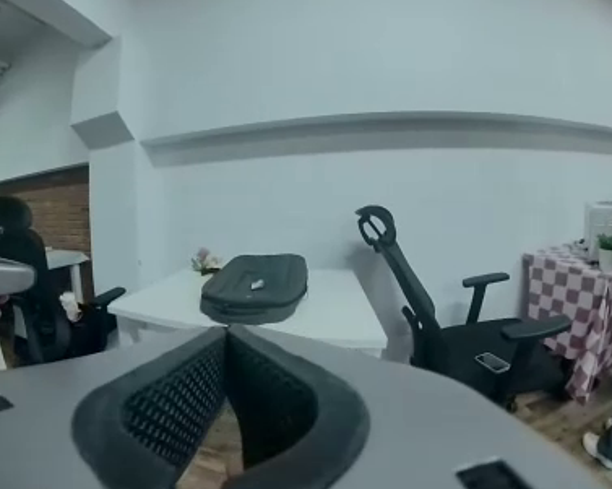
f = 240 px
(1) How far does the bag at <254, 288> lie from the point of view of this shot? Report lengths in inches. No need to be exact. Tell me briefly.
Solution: Maybe 32 inches.
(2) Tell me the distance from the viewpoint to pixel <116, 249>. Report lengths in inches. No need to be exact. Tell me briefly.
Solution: Its depth is about 46 inches.
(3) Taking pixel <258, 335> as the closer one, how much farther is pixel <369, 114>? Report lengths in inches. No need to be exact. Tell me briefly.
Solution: 41 inches behind.
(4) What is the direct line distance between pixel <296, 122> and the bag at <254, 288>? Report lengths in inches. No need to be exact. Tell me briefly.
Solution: Straight line: 34 inches.
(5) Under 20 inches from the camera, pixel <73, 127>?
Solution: no
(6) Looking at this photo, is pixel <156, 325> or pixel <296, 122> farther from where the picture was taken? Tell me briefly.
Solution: Pixel <296, 122>, by depth.
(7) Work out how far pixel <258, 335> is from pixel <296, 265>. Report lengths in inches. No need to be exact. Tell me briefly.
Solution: approx 33 inches
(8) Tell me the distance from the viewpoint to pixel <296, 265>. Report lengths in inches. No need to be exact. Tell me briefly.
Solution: Pixel <296, 265> sits about 36 inches away.
